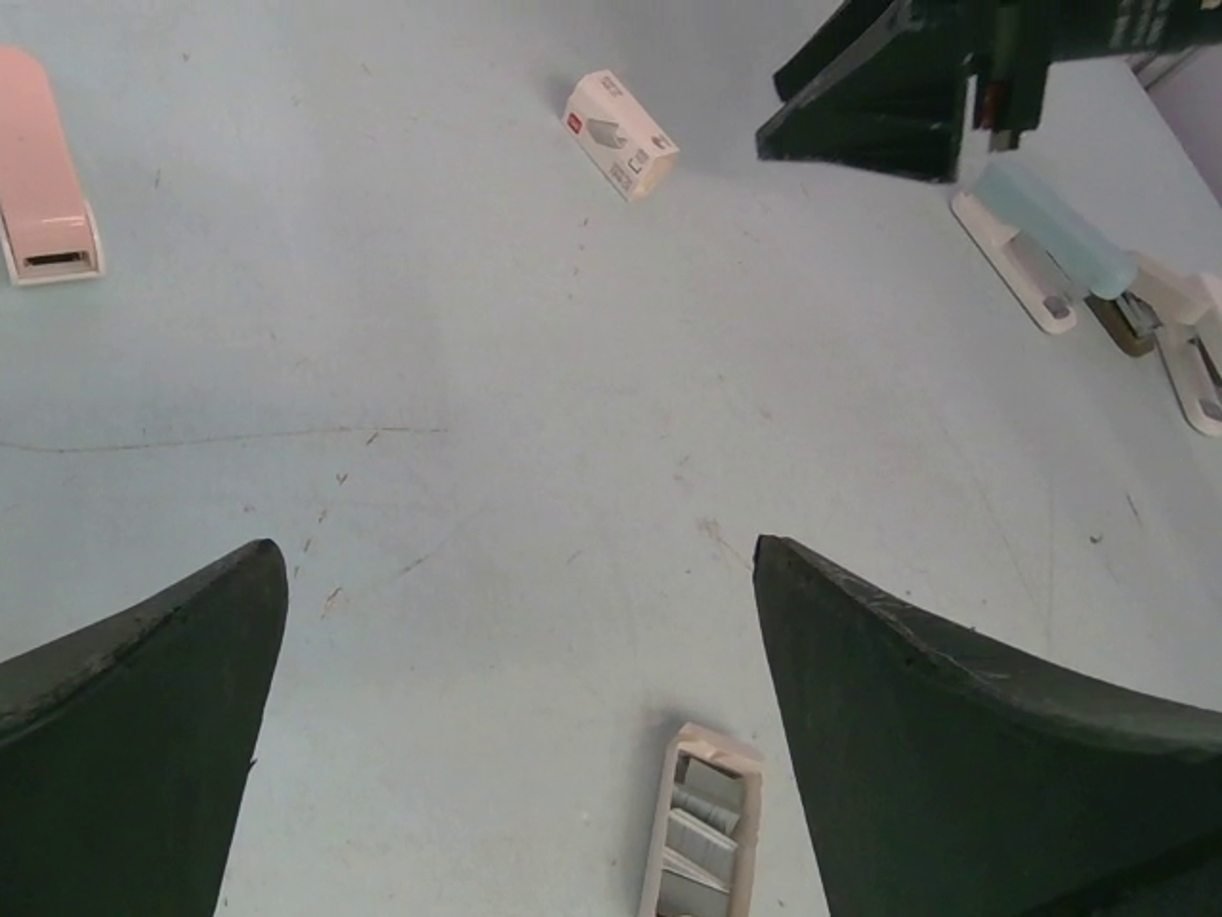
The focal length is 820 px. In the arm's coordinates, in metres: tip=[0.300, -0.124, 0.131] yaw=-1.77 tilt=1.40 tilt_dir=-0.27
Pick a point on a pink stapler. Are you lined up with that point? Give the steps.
Pink stapler: at (25, 163)
Where the gripper would land, going straight down: (374, 705)
Offset right in the image ≈ -0.127 m
Offset up in the image ≈ 0.142 m
Image right, in the arm's axes = (cos(yaw), sin(yaw)) = (cos(-1.77), sin(-1.77)) = (-0.198, -0.980)
Image up, in the arm's axes = (-sin(yaw), cos(yaw)) = (0.980, -0.198)
Move = offset right × image right + offset up × image up = -0.127 × (-0.198, -0.980) + 0.142 × (0.980, -0.198) = (0.164, 0.096) m
New position = tip + move = (0.300, -0.124) + (0.164, 0.096) = (0.464, -0.028) m
Distance to move = √(0.164² + 0.096²) = 0.190 m
Lined up (within 0.02 m)? 0.190 ≥ 0.02, so no
